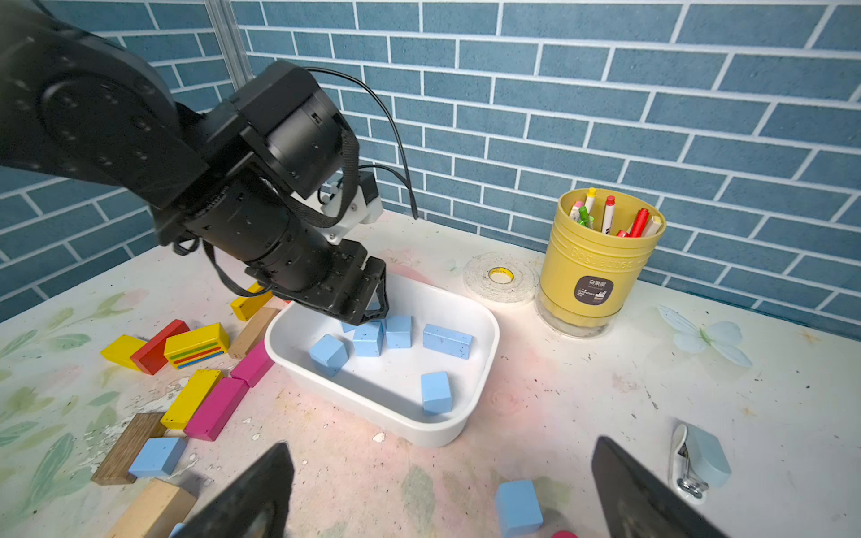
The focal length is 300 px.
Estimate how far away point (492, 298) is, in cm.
47.2
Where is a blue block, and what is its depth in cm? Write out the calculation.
Pixel: (159, 454)
Edge pixels: (142, 448), (175, 466)
Size in pixels = √((175 - 142)² + (466 - 448)²) = 38 px
True size ≈ 3.8 cm
Distance from the camera = focal length · true size / size in pixels = 300 · 3.8 / 38 = 30.0 cm
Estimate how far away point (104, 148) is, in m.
0.145
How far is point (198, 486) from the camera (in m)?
0.287
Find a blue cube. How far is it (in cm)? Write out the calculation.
Pixel: (518, 510)
Edge pixels: (497, 513), (538, 503)
Size in pixels = √((538 - 497)² + (513 - 503)²) = 42 px
True size ≈ 3.6 cm
Distance from the camera = focal length · true size / size in pixels = 300 · 3.6 / 42 = 25.7 cm
